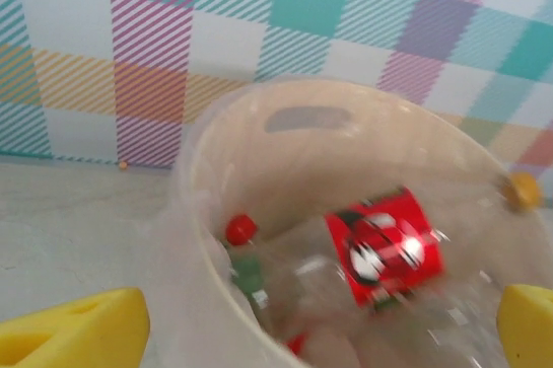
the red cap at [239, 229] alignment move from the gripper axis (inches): left 3.0 / down 6.2
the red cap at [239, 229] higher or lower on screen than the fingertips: higher
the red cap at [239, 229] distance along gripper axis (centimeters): 24.4
